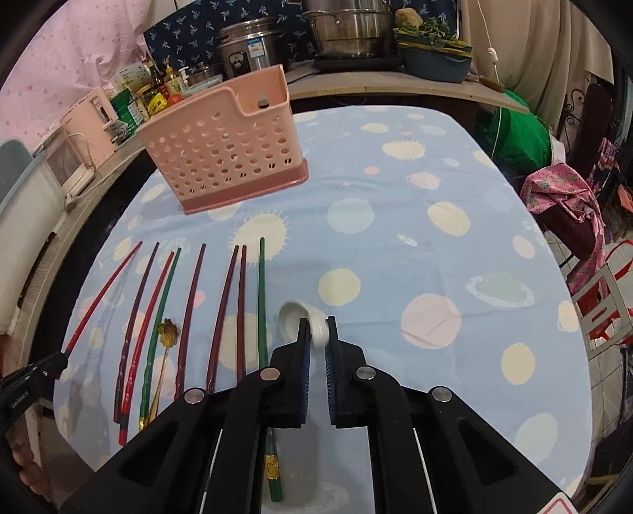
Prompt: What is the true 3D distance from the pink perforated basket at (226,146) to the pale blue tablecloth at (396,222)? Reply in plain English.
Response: About 20.2 centimeters.

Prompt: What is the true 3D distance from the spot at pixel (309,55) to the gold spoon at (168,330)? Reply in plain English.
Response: About 120.4 centimeters.

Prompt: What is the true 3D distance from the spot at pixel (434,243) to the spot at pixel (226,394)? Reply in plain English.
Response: About 20.7 centimeters.

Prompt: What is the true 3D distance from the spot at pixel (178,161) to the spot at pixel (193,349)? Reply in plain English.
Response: About 21.7 centimeters.

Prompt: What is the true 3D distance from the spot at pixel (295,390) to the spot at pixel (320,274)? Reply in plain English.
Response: About 14.5 centimeters.

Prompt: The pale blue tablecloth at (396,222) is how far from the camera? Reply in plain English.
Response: It's about 23.1 centimeters away.

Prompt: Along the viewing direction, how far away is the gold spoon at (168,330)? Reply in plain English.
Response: 20.1 centimeters.

